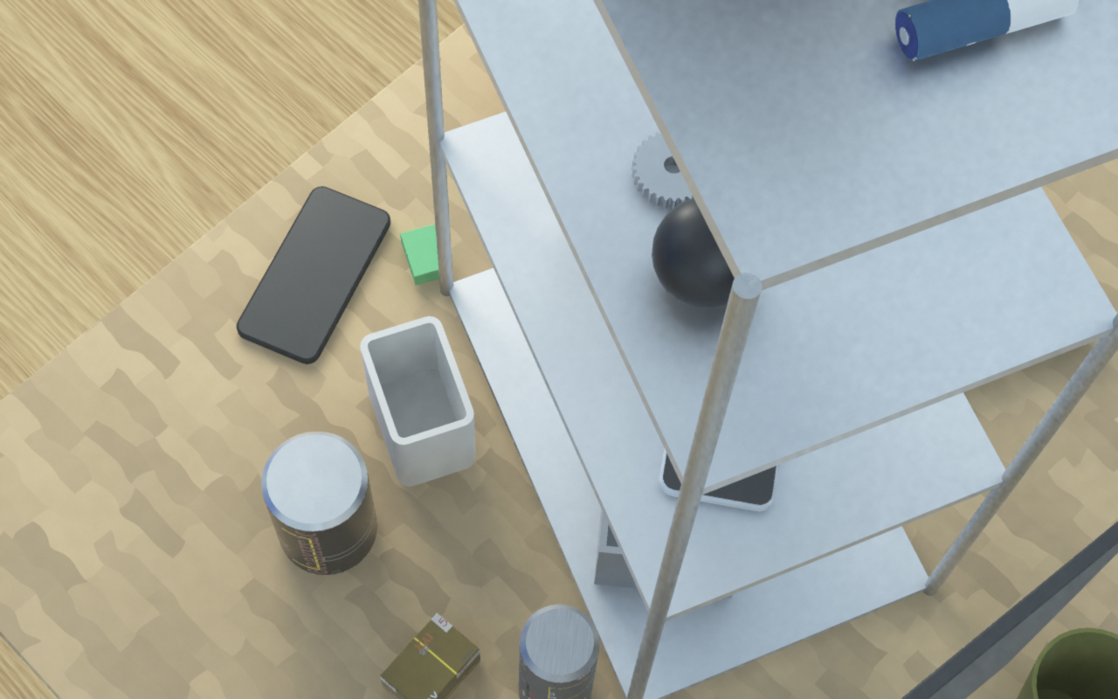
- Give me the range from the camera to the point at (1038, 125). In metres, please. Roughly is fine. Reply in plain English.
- Roughly 0.7 m.
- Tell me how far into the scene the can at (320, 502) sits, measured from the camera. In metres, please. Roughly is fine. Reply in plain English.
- That's 1.2 m.
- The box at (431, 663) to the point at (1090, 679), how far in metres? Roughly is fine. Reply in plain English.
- My estimate is 0.5 m.
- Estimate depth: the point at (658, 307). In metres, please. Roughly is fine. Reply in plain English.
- Around 0.9 m.
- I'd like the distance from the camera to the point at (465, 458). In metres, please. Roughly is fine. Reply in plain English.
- That's 1.4 m.
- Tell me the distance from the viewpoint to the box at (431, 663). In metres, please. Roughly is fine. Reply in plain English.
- I'd estimate 1.3 m.
